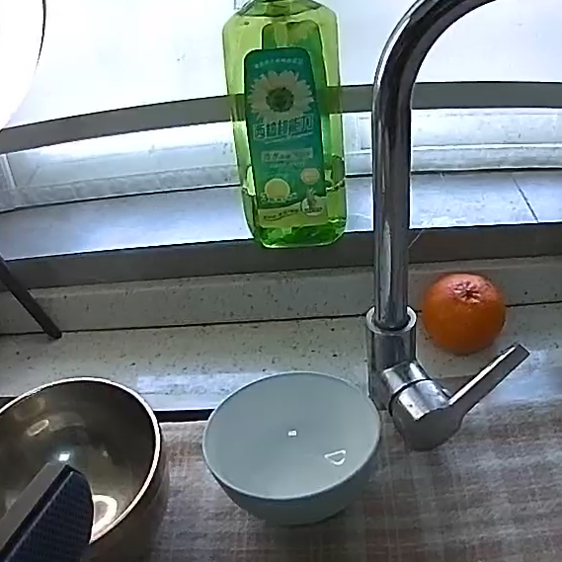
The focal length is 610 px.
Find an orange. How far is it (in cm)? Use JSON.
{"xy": [460, 310], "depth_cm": 51.7}
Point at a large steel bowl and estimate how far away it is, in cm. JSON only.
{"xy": [98, 427], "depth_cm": 38.7}
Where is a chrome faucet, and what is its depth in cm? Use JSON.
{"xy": [428, 413], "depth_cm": 39.7}
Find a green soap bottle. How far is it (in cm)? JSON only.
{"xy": [280, 43], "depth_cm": 42.9}
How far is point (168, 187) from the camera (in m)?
0.645
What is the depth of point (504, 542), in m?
0.357
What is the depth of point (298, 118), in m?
0.464
